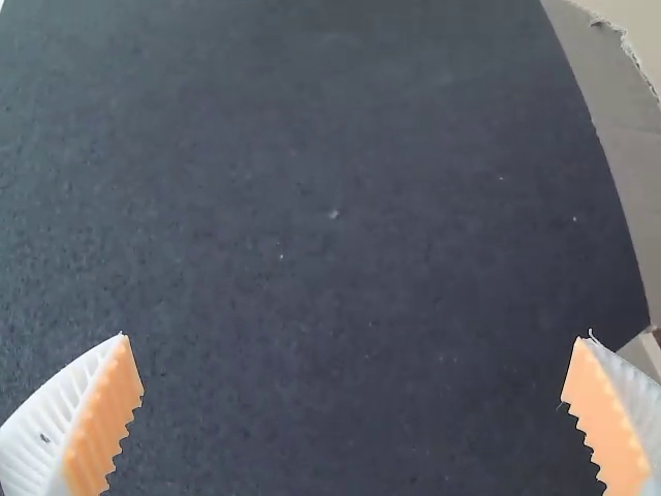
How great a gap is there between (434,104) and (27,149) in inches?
11.58

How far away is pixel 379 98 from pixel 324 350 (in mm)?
159

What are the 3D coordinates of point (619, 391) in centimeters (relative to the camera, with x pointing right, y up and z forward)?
(5.3, -2.7, 10.1)

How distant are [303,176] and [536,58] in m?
0.18

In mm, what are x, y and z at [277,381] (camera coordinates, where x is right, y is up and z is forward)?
(-38, -60, 271)

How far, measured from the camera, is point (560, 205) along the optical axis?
30.1 centimetres

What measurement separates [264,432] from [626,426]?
200mm

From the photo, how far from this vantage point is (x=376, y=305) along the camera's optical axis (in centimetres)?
28.4

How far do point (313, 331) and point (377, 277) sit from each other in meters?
0.04

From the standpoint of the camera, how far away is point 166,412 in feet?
0.88

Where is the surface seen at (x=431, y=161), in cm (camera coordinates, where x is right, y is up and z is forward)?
(4.2, 5.4, 31.7)

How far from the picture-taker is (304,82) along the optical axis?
1.147ft

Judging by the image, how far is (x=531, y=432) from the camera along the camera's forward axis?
25.1cm

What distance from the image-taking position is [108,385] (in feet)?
0.35

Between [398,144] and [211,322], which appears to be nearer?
[211,322]

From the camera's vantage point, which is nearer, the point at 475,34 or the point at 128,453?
the point at 128,453

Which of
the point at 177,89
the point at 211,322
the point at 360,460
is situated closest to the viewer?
the point at 360,460

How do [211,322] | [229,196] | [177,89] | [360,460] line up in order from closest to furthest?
[360,460], [211,322], [229,196], [177,89]

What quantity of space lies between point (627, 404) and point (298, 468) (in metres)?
0.19

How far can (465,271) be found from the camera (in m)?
0.29

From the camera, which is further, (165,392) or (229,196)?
(229,196)

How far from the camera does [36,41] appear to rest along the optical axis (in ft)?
1.34

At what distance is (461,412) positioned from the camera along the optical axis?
0.26 m
